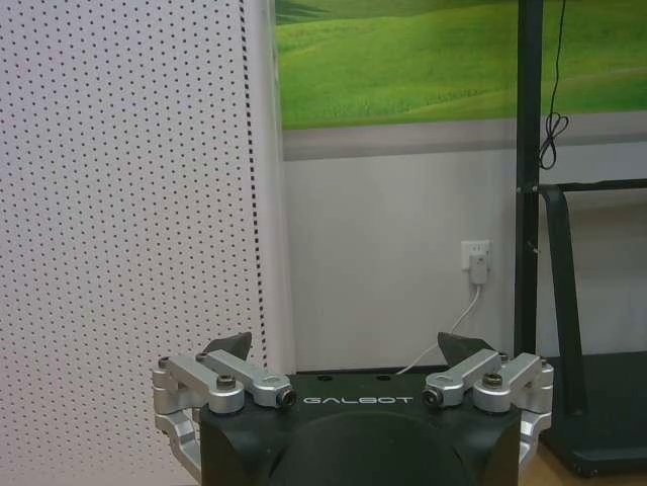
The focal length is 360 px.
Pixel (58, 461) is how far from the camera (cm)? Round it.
51 cm.
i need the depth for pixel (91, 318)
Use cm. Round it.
49 cm.
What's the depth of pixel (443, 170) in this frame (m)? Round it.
0.88 m.
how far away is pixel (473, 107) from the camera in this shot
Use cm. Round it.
86 cm.
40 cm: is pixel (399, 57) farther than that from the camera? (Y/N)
Y.
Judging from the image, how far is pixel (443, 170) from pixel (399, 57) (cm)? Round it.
29 cm.
